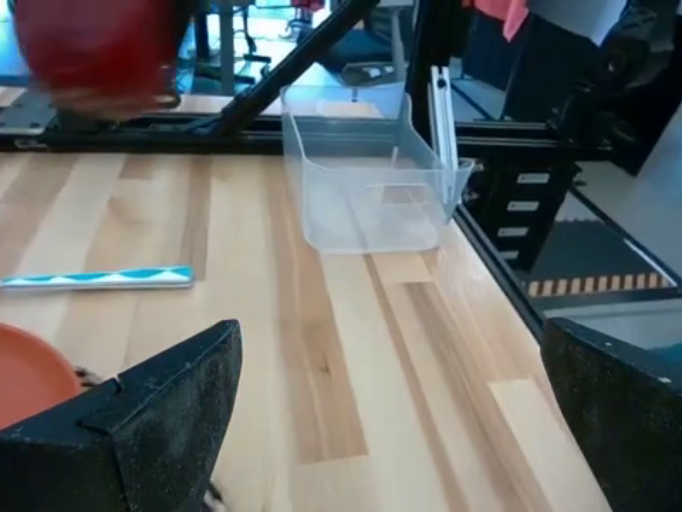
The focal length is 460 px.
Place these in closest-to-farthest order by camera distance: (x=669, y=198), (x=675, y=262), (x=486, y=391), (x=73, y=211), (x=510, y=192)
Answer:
(x=486, y=391)
(x=73, y=211)
(x=510, y=192)
(x=675, y=262)
(x=669, y=198)

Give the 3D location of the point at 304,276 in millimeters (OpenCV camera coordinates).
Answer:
(-28, 16, 355)

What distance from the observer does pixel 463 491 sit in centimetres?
23.1

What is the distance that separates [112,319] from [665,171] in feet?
11.371

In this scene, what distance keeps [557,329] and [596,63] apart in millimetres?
590

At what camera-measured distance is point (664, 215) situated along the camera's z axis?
2404mm

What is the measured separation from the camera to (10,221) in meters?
0.371

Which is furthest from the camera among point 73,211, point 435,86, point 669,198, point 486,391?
point 669,198

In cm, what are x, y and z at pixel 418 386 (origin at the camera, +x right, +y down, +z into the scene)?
(4.8, 8.0, 28.1)

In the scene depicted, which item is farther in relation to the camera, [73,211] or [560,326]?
[73,211]

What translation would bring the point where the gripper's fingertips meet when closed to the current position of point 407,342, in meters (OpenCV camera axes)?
(0.032, 0.038, 0.201)

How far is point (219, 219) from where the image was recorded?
0.404 meters

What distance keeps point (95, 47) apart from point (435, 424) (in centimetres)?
24.6

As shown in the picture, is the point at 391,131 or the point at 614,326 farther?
the point at 614,326

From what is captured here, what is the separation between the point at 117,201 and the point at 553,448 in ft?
1.269

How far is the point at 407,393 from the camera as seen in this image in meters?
0.277

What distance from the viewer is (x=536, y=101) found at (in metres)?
2.840

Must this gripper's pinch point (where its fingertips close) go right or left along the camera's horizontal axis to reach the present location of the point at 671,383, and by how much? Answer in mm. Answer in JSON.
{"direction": "right", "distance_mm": 39}

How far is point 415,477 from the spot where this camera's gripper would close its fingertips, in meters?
0.159

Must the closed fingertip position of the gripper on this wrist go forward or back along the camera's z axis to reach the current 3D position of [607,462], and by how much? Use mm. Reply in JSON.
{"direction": "back", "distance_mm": 26}

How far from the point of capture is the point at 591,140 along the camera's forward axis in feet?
1.959

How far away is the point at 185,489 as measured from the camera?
0.259ft

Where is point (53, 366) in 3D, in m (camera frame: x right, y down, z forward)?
(-0.144, 0.055, 0.231)

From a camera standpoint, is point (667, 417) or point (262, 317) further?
point (262, 317)

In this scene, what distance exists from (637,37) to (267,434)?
570 mm

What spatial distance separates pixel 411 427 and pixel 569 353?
0.593ft

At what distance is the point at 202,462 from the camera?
8.5 cm
